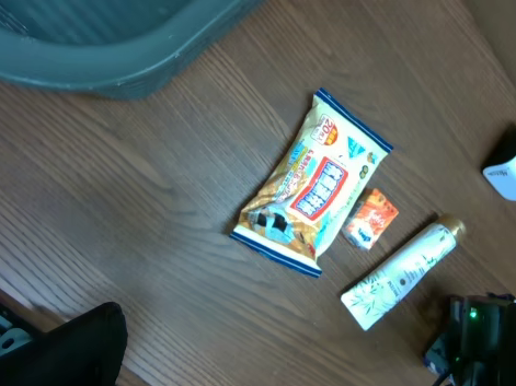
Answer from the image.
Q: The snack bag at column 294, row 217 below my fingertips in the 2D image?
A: No.
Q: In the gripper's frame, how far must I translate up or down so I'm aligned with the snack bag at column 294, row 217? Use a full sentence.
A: For the arm to point straight at the snack bag at column 294, row 217, its up/down shift in the end effector's frame is 15.4 cm down.
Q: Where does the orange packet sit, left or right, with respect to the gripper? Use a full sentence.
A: Compared with the jaws, the orange packet is off to the right.
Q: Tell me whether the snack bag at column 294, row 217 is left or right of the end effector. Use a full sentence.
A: The lateral correction needed for the snack bag at column 294, row 217 is to the left.
